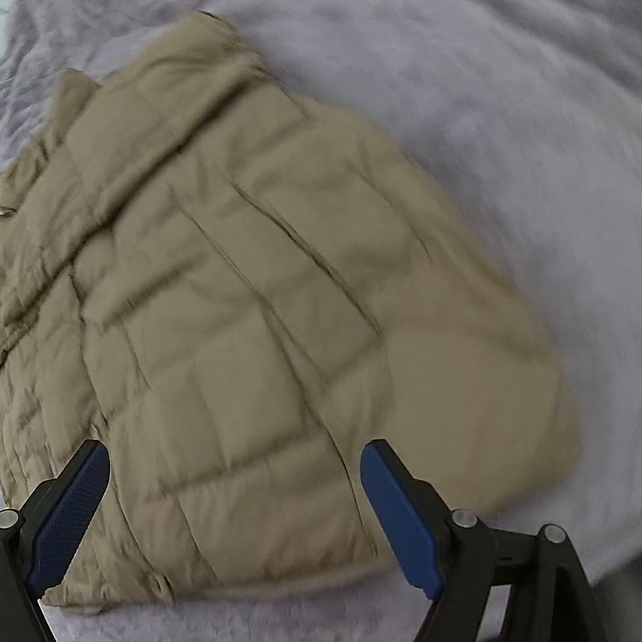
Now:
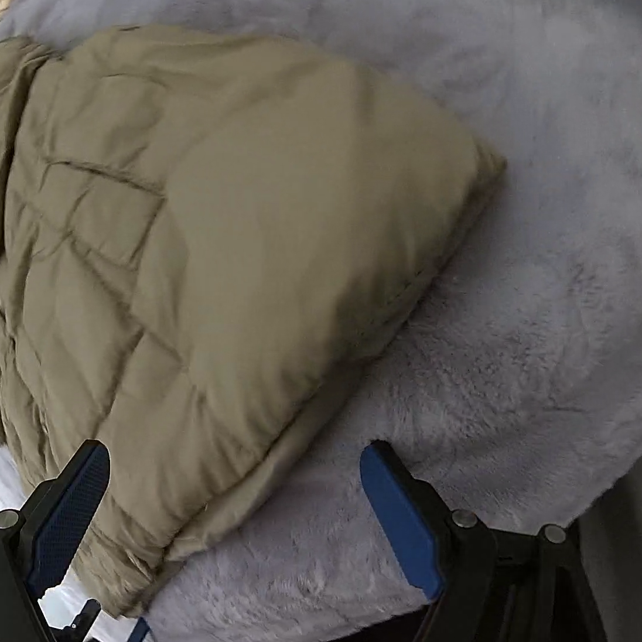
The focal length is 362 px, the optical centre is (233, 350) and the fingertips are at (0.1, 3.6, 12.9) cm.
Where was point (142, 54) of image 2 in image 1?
[426, 211]
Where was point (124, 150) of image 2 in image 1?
[361, 272]
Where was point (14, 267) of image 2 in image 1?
[148, 268]
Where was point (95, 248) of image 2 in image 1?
[296, 337]
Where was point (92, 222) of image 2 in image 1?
[305, 315]
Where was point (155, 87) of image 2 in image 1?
[417, 245]
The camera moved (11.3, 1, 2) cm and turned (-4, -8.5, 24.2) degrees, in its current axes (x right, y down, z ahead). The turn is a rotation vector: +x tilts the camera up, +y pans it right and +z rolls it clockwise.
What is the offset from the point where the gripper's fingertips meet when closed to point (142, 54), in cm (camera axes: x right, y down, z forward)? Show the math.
Same point in image 1: (426, 211)
Lens distortion: too large to triangulate
Depth ≈ 11.5 cm
Right of the camera ≈ -4.0 cm
Down from the camera ≈ -13.0 cm
Offset = (right, down, depth) - fingertips = (-4.0, -13.0, 11.5) - (0.1, 3.6, 12.9) = (-4.1, -16.6, -1.4) cm
Would closing now pinch that exact spot? no
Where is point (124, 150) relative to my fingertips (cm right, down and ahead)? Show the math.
Same point in image 1: (361, 272)
Lens distortion: too large to triangulate
Depth ≈ 13.4 cm
Right of the camera ≈ -4.7 cm
Down from the camera ≈ -8.6 cm
Offset = (right, down, depth) - fingertips = (-4.7, -8.6, 13.4) - (0.1, 3.6, 12.9) = (-4.8, -12.2, 0.5) cm
Would closing now pinch that exact spot? no
